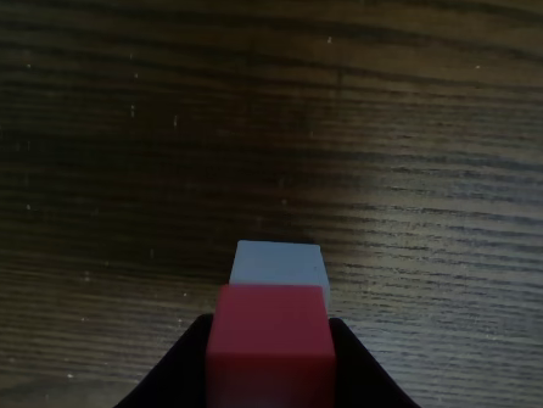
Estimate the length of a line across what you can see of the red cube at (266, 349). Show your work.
Real size: about 2.5 cm
Opposite edges: (207, 349), (332, 349)
Apparent size = 332 - 207 = 125 px
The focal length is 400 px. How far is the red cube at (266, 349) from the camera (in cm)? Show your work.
Distance from the camera = focal length * real size / apparent size = 400 * 2.5 / 125 = 8.0 cm
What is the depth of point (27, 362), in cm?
14.4
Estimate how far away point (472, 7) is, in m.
0.106
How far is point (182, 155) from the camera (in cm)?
12.1
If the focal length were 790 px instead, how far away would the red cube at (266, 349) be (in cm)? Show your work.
Distance from the camera = focal length * real size / apparent size = 790 * 2.5 / 125 = 15.8 cm
